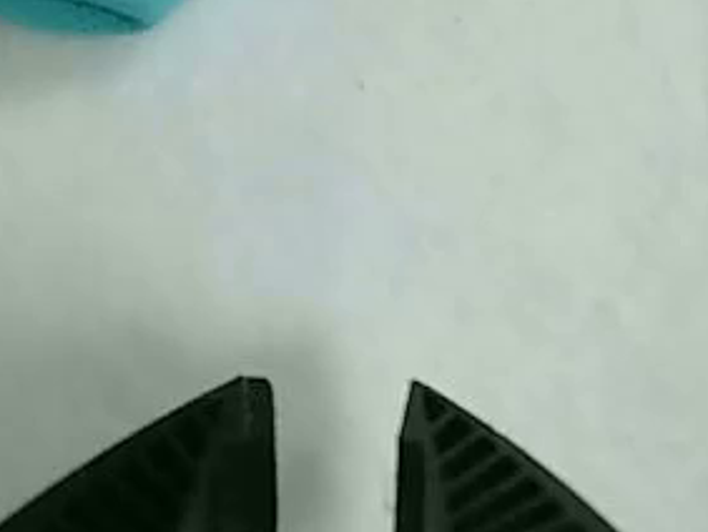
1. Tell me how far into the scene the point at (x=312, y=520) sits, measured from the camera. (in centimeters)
13.7 cm
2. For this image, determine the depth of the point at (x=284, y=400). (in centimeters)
13.8 cm
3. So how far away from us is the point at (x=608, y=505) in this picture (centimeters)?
14.1 cm
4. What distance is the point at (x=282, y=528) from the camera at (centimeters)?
13.6 cm
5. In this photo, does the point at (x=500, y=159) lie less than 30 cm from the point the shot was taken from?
yes
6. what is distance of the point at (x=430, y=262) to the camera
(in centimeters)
14.1 cm
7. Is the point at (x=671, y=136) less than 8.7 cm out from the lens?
no
